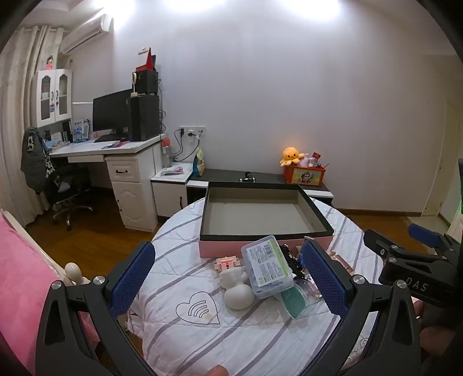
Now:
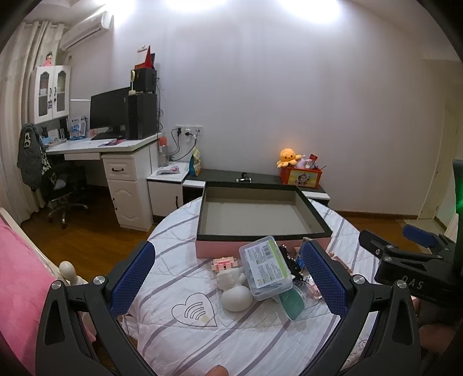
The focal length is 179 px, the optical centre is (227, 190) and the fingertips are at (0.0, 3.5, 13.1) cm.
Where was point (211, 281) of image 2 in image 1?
[214, 280]
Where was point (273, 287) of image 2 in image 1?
[274, 285]
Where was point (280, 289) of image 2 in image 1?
[281, 287]
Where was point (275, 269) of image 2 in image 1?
[276, 268]
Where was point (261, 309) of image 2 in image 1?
[263, 306]
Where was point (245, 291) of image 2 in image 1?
[247, 290]
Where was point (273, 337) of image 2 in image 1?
[275, 334]
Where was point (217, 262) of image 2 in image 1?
[220, 261]
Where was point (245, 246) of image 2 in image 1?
[247, 245]
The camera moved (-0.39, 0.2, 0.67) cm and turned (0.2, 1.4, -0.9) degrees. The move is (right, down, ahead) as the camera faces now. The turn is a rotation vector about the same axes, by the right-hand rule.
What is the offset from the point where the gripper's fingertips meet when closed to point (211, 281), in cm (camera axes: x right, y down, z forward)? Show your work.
Same point in image 1: (214, 280)
Lens distortion: small
Without the rotation = (214, 280) rotated by (-0.2, -1.4, 0.9) degrees = (208, 281)
Disparity in x = 208 - 211 = -3 px, too small to triangulate
Depth: about 27.4 cm
Right of the camera: about -2.6 cm
Down from the camera: about 15.4 cm
Offset = (right, down, depth) - fingertips = (-2.6, 15.4, 27.4) - (0.0, 3.5, 13.1) = (-2.6, 11.9, 14.3) cm
Between the fingers? no
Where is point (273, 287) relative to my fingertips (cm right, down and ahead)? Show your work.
Same point in image 1: (274, 285)
Lens distortion: too large to triangulate
Depth: about 21.0 cm
Right of the camera: about 6.3 cm
Down from the camera: about 13.2 cm
Offset = (right, down, depth) - fingertips = (6.3, 13.2, 21.0) - (0.0, 3.5, 13.1) = (6.3, 9.7, 7.9) cm
Between the fingers? no
